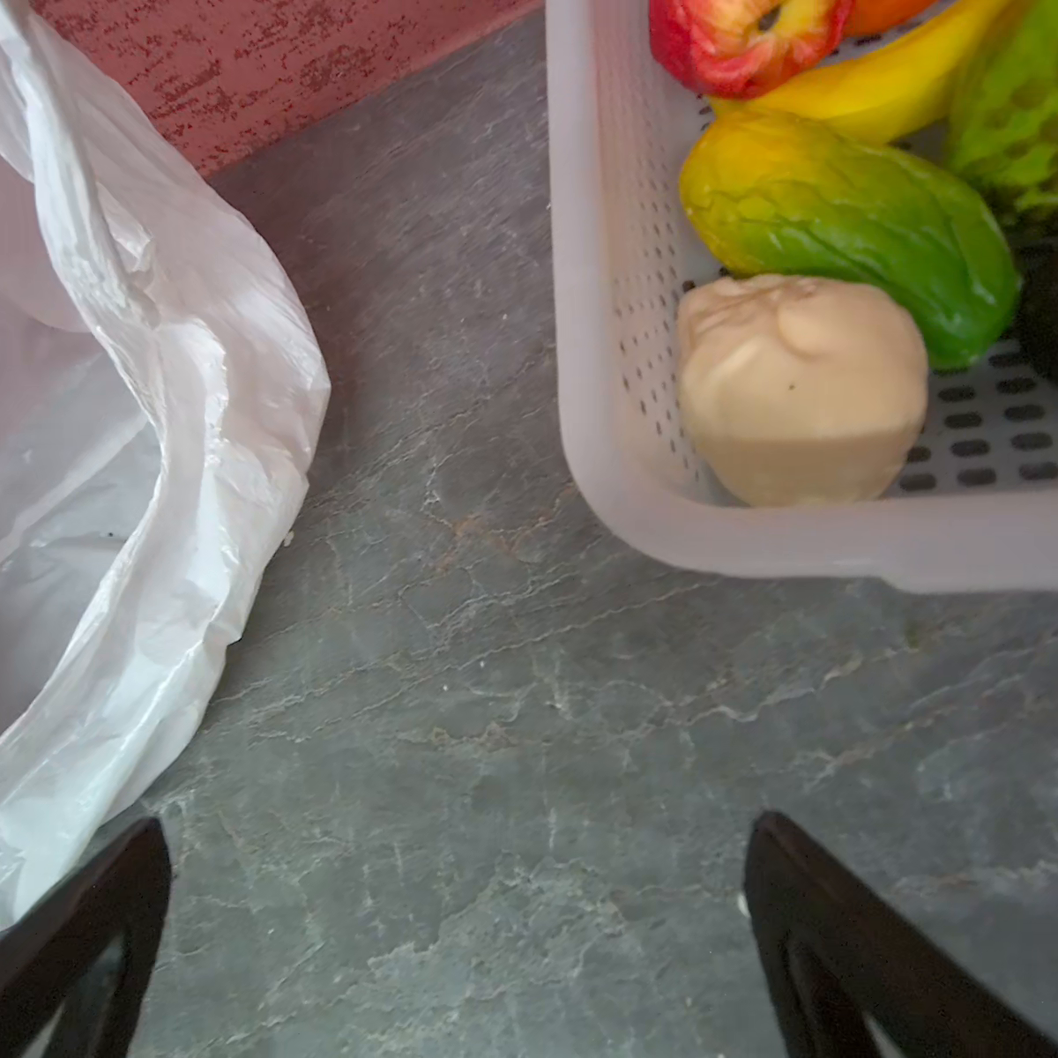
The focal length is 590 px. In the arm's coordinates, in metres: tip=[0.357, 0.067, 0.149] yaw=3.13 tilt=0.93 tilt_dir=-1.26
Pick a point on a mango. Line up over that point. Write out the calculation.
Mango: at (847, 221)
Where the gripper would land: (603, 823)
Gap right in the picture ~ 0.104 m
Gap up in the picture ~ 0.170 m
Picture right, in the arm's axes = (cos(yaw), sin(yaw)) = (cos(3.13), sin(3.13)) = (-1.000, 0.012)
Picture up, in the arm's axes = (-sin(yaw), cos(yaw)) = (-0.012, -1.000)
Move = gap right * picture right + gap up * picture up = 0.104 * (-1.000, 0.012) + 0.170 * (-0.012, -1.000) = (-0.106, -0.169) m
Target = tip + move = (0.357, 0.067) + (-0.106, -0.169) = (0.251, -0.102) m
Distance to move = sqrt((-0.106)**2 + (-0.169)**2) = 0.199 m
Lined up before the move (within 0.02 m)? 0.199 >= 0.02, so no
